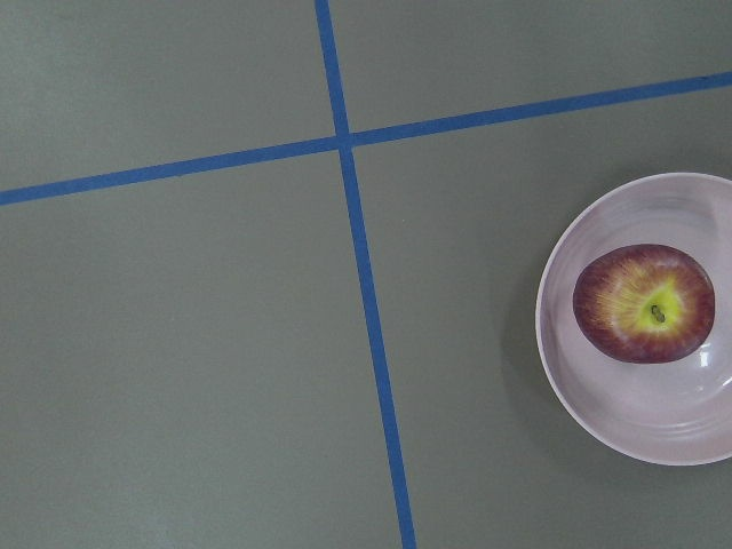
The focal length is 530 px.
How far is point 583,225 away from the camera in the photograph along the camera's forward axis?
36.9 centimetres

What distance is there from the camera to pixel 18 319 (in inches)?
15.80

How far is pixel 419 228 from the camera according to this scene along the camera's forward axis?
15.46 inches

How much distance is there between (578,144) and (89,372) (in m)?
0.401

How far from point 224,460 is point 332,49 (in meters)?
0.317

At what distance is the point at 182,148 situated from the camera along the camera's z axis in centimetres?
39.7

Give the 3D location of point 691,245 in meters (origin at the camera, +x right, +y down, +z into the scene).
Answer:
(0.233, -0.023, 0.380)

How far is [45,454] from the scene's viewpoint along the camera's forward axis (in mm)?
402

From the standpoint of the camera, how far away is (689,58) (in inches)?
15.20

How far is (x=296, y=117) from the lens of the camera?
39.4 centimetres

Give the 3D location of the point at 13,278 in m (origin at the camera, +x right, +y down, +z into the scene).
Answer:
(-0.267, 0.001, 0.401)

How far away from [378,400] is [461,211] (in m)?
0.154

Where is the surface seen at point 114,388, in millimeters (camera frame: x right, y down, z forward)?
(-189, 84, 400)

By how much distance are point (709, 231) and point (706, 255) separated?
17 mm

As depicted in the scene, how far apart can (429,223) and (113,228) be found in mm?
236

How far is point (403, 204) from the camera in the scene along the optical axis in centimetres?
39.3

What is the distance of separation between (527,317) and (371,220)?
0.136m

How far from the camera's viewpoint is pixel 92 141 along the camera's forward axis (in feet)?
1.307
